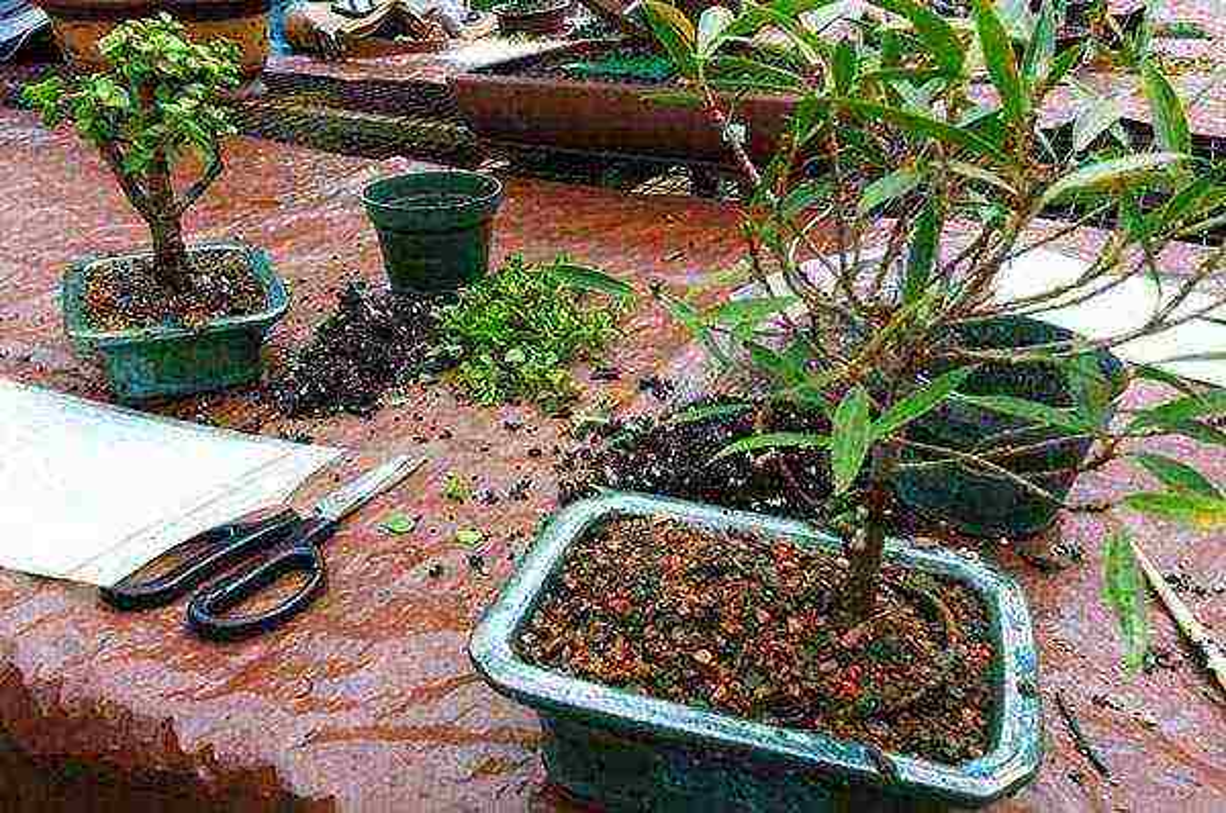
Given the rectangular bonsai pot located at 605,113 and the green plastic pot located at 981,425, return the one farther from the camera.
the rectangular bonsai pot
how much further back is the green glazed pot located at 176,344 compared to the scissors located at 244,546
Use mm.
150 mm
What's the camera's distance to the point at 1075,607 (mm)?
761 mm
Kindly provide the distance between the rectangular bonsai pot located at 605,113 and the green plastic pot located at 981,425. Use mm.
587 mm
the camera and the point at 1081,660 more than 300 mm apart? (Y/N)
Y
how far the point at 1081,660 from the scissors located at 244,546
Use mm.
433 mm
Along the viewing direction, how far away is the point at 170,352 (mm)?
918 mm
